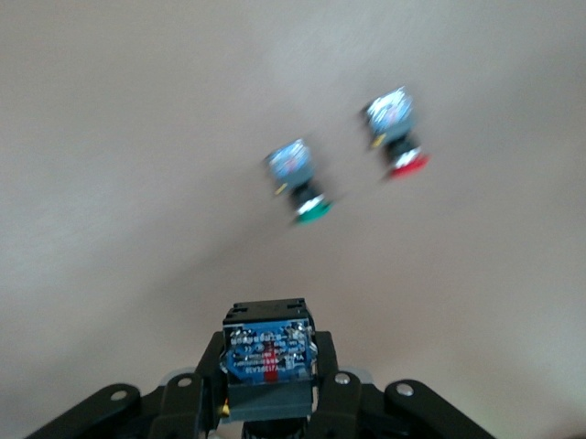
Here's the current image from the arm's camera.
<question>What's the length of the vector from pixel [443, 296] to pixel [353, 141]?
[a] 212 mm
[b] 300 mm</question>
<answer>a</answer>
<question>How far away from the viewer does pixel [353, 141] sit?
[a] 136 mm
[b] 363 mm
[c] 222 mm</question>
<answer>b</answer>
<question>Please tell me the depth of pixel [449, 144] as seen from the camera.
[a] 183 mm
[b] 366 mm</question>
<answer>b</answer>
<question>Am I right that pixel [261, 227] is closer to the camera than pixel [336, 27], or not?
[a] No
[b] Yes</question>
<answer>a</answer>
<question>camera to pixel [509, 382] distance pls
[a] 912 mm
[b] 641 mm
[c] 450 mm
[d] 1297 mm</question>
<answer>c</answer>
<question>How far is pixel [321, 303] away from pixel [449, 144]?
[a] 134 mm
[b] 222 mm</question>
<answer>b</answer>
<question>Estimate the real-world distance between pixel [336, 27] and pixel [509, 382].
[a] 706 mm
[b] 472 mm</question>
<answer>b</answer>
<question>How far back from the lens is pixel [321, 303]?
[a] 413 mm
[b] 639 mm</question>
<answer>a</answer>
